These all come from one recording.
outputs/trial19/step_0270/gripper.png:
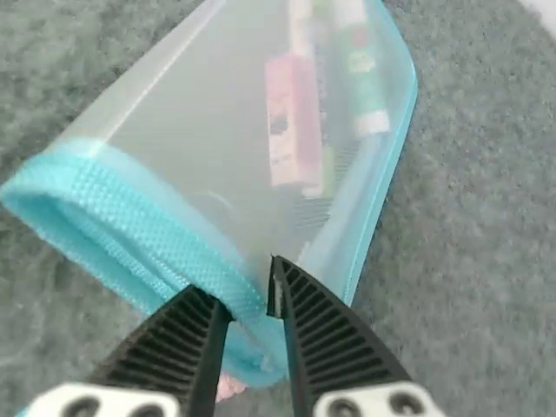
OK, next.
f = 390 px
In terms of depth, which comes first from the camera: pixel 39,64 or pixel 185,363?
pixel 185,363
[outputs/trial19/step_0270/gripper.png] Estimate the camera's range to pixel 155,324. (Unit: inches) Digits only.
3.8
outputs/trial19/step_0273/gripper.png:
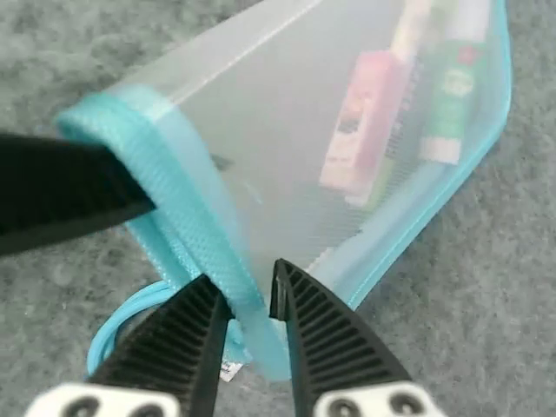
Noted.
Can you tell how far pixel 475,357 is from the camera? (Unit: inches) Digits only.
9.2
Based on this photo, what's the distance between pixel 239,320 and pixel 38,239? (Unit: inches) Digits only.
2.6
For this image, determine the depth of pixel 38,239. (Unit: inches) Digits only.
3.4
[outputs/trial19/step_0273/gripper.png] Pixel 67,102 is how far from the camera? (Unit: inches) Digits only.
7.5
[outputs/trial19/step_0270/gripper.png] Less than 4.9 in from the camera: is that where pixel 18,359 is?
No
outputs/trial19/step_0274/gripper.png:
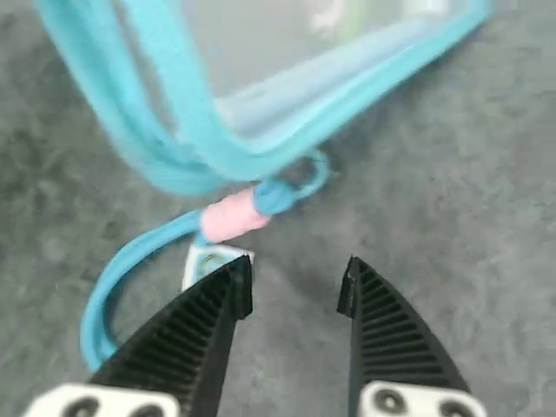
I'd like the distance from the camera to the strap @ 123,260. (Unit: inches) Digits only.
6.9
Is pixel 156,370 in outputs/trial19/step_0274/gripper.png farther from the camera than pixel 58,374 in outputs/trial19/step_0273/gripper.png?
No
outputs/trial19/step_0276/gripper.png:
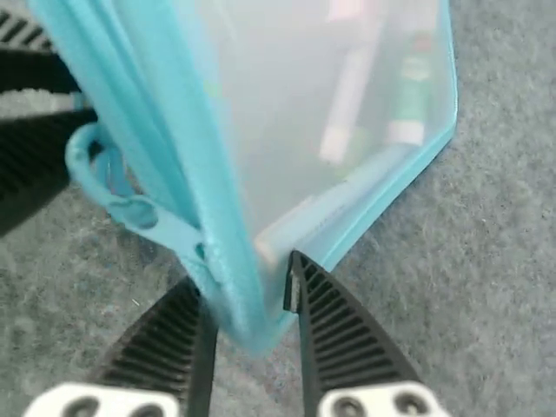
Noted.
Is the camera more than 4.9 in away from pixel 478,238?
Yes
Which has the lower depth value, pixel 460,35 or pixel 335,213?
pixel 335,213
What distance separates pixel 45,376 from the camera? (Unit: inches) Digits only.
6.9
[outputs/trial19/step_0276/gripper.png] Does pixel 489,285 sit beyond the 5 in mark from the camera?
Yes
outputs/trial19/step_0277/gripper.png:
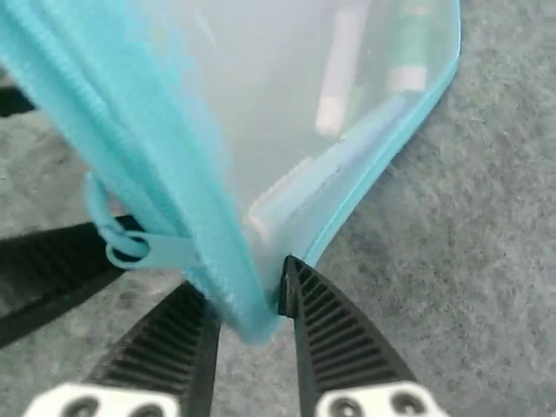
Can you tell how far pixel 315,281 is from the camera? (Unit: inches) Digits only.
4.7
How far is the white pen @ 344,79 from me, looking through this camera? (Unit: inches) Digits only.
8.2
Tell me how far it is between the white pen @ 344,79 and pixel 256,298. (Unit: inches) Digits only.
5.3
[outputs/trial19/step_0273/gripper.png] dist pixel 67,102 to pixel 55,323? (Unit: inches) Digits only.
4.2
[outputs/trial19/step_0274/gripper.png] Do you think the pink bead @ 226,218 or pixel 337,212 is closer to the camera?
pink bead @ 226,218
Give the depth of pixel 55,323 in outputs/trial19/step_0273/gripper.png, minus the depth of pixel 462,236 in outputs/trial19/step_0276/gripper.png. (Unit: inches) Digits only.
-1.7
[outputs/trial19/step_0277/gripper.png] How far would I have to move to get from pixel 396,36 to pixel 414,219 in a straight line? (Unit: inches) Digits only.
4.0
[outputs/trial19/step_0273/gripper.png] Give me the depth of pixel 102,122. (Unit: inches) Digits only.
3.8
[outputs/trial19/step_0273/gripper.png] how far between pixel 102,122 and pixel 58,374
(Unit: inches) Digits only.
5.9
